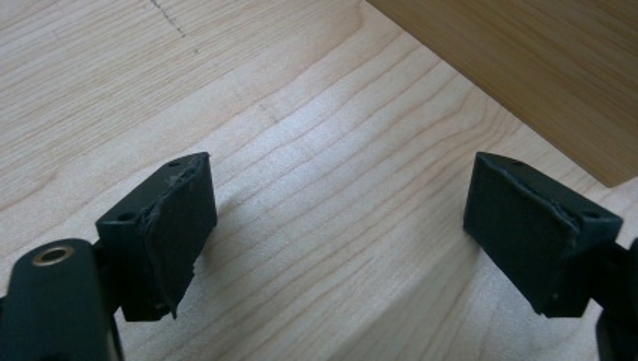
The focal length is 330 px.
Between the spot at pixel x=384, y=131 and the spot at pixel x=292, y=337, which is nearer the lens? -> the spot at pixel x=292, y=337
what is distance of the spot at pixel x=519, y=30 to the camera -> 9.8 cm
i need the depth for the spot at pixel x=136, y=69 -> 12.4 cm
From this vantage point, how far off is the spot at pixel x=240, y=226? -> 10.0 cm
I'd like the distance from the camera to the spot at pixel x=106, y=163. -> 10.8 cm
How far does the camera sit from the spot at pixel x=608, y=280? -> 6.1 cm
